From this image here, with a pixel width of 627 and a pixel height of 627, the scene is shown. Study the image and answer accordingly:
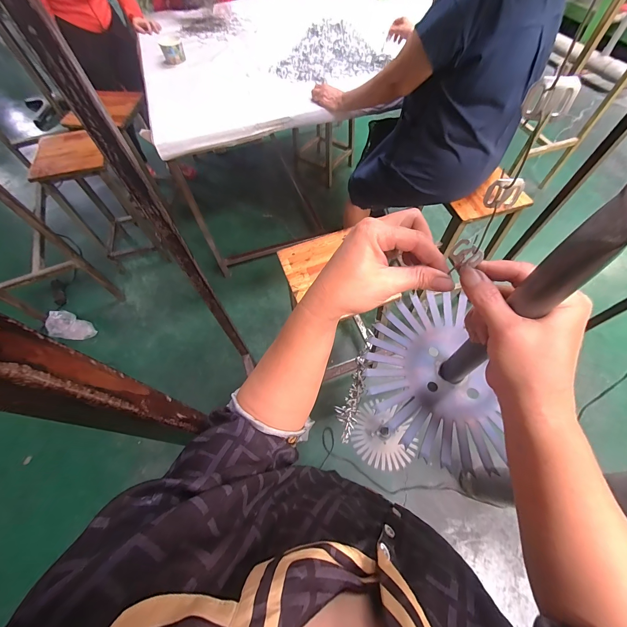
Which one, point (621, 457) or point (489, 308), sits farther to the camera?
point (621, 457)

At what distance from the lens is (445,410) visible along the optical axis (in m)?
0.32

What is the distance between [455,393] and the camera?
1.089 feet

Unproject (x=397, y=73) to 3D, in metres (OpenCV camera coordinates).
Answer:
(0.250, -0.710, 0.860)

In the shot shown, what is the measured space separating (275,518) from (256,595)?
0.277 feet

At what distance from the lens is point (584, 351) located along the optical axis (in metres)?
1.48

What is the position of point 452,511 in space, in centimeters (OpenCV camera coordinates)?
(53.9, 77.0, 112.8)

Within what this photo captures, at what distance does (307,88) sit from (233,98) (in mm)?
294

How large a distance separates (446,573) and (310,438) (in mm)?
1070

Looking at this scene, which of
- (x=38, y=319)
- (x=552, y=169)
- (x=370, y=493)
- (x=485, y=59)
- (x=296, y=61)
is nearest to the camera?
(x=370, y=493)

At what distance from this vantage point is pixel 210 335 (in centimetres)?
148.3

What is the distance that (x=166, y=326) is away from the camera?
151.7cm

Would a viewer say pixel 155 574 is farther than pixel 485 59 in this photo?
No

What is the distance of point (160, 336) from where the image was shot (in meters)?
1.51

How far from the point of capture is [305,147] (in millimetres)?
2093

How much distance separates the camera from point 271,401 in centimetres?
30.9

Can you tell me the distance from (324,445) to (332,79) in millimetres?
1536

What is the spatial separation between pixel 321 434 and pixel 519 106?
1315 millimetres

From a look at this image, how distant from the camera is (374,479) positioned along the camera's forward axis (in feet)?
3.87

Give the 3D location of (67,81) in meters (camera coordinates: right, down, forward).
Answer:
(-0.274, -0.259, 0.324)

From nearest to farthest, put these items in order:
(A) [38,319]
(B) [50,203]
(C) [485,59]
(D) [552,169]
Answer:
(C) [485,59], (A) [38,319], (B) [50,203], (D) [552,169]

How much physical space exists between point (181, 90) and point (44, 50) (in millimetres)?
1075

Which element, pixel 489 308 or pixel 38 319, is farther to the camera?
pixel 38 319
